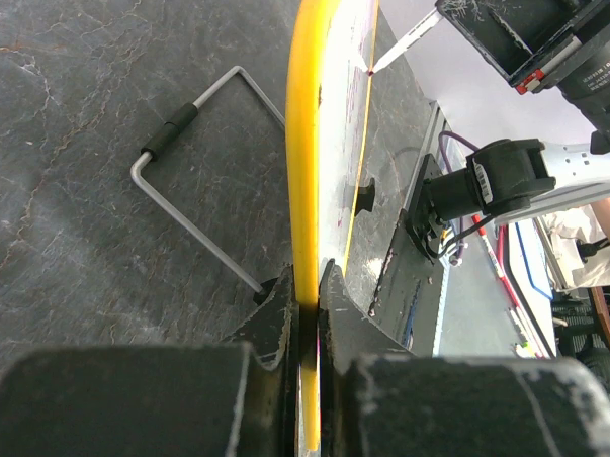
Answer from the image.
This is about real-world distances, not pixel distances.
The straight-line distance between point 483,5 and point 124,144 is 266 millimeters.
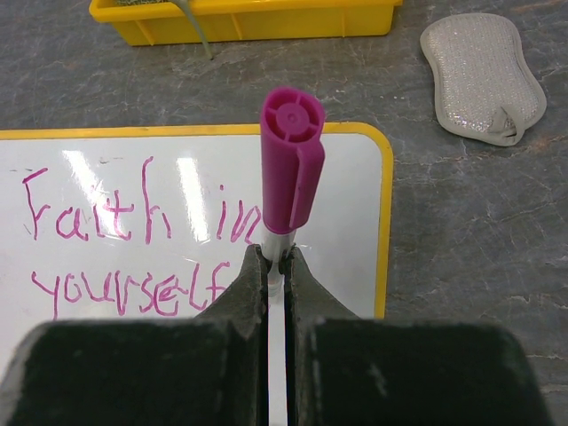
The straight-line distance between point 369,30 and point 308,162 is 379 millimeters.
